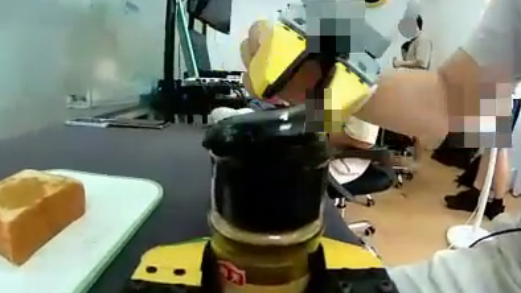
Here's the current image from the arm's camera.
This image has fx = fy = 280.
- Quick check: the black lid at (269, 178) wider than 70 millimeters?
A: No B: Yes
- A
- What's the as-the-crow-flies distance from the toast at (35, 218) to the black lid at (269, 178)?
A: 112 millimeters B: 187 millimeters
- B
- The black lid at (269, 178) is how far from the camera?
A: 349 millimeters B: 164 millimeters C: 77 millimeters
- C
